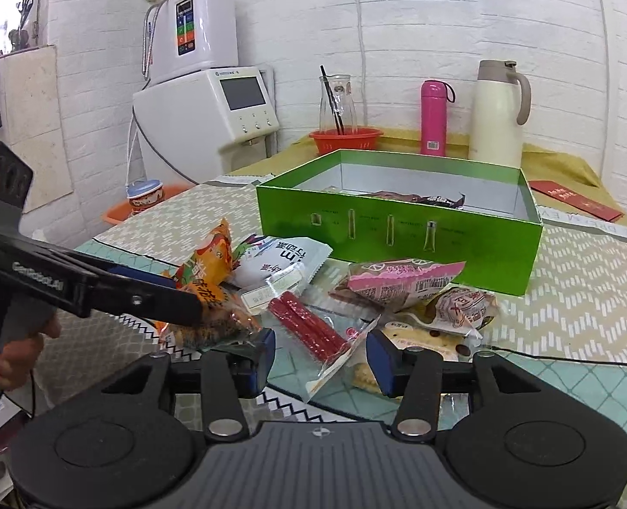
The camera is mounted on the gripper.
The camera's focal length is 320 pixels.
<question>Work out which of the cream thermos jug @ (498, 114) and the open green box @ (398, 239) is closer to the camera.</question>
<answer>the open green box</answer>
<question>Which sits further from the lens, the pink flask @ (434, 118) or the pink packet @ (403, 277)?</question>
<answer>the pink flask</answer>
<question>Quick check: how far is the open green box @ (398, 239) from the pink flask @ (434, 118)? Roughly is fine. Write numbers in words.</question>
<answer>fifty-five centimetres</answer>
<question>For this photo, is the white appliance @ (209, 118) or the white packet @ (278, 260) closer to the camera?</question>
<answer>the white packet</answer>
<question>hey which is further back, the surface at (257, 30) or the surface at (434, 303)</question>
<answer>the surface at (257, 30)</answer>
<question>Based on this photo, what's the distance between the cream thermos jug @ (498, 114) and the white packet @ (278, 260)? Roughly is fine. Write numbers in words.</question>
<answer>sixty centimetres</answer>
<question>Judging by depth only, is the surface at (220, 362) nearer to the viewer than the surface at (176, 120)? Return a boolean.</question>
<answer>true</answer>
